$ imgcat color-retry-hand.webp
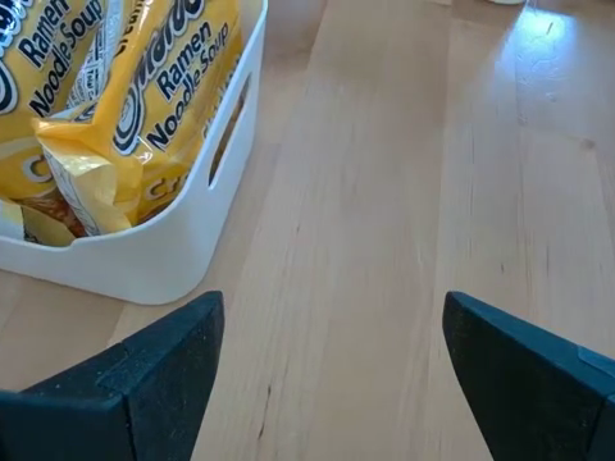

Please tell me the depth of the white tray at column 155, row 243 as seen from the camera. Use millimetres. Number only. 139
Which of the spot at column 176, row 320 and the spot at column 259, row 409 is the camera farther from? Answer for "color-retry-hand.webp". spot at column 259, row 409
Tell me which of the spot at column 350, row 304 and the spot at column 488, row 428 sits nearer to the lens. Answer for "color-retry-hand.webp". spot at column 488, row 428
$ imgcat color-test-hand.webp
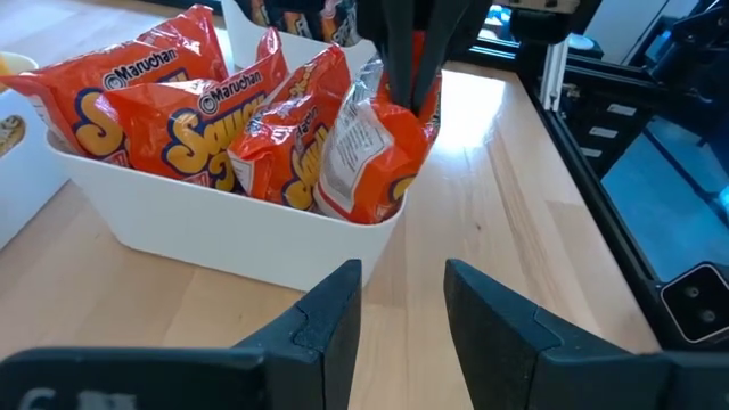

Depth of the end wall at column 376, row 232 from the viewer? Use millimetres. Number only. 184
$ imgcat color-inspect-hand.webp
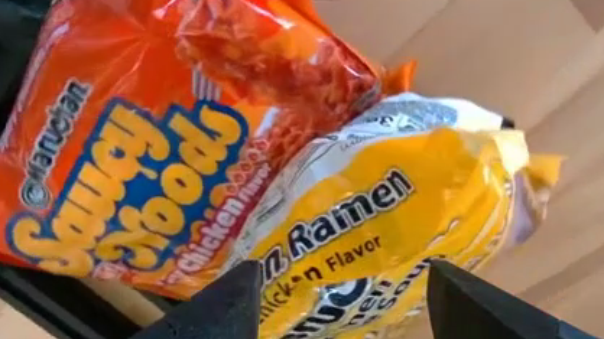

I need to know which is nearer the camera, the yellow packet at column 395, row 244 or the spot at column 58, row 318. yellow packet at column 395, row 244
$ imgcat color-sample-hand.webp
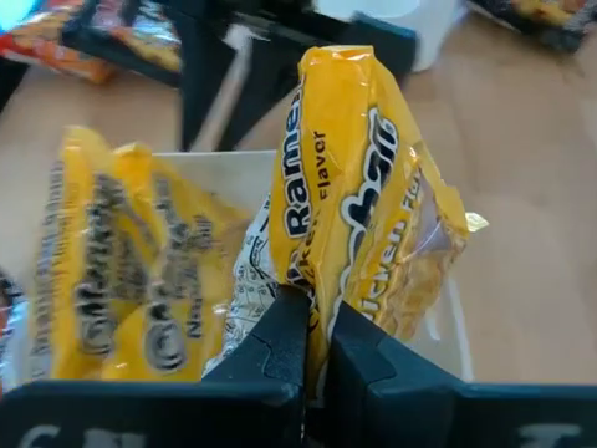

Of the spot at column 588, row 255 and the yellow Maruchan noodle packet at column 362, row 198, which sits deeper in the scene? spot at column 588, row 255
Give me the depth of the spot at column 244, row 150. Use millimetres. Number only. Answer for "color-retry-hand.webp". 216
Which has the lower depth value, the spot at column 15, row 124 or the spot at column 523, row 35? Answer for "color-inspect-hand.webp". spot at column 15, row 124
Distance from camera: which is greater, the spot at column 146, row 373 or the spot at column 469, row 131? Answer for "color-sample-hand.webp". spot at column 469, row 131
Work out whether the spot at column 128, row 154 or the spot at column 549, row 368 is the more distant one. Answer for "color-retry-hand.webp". spot at column 128, row 154
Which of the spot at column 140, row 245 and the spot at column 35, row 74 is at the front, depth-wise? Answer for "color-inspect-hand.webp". spot at column 35, row 74
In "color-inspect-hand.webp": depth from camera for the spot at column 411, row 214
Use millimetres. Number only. 119
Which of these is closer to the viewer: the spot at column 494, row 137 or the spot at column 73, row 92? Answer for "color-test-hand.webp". spot at column 73, row 92
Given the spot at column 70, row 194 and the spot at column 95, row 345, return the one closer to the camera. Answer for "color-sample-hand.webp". spot at column 95, row 345
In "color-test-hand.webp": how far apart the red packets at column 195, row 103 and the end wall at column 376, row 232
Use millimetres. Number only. 125
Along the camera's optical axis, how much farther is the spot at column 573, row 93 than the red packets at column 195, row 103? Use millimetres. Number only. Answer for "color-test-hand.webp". 386
